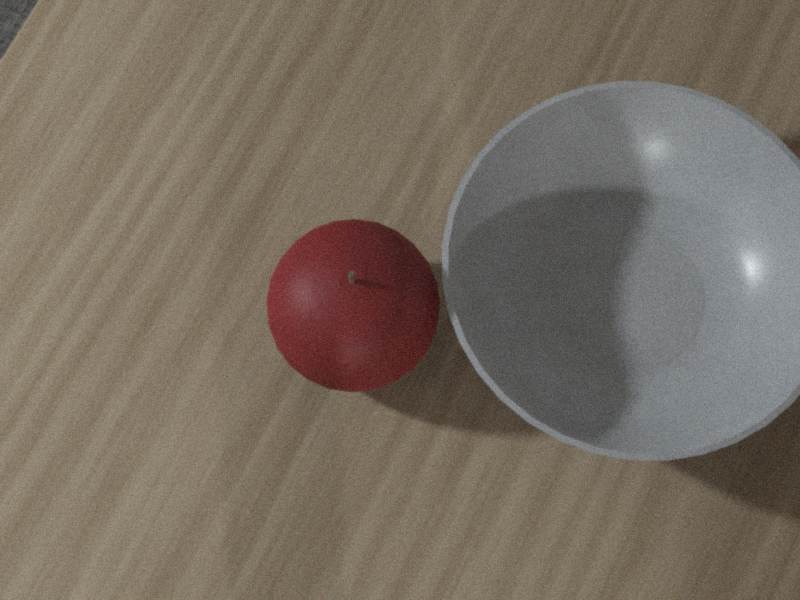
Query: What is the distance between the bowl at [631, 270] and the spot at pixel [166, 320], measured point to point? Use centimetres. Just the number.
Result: 22.2
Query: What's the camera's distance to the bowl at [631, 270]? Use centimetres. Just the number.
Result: 81.0
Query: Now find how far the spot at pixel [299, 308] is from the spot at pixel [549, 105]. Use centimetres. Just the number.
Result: 15.2
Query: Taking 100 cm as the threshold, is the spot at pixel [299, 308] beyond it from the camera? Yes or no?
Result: No.
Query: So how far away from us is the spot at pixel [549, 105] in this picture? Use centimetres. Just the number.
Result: 78.2
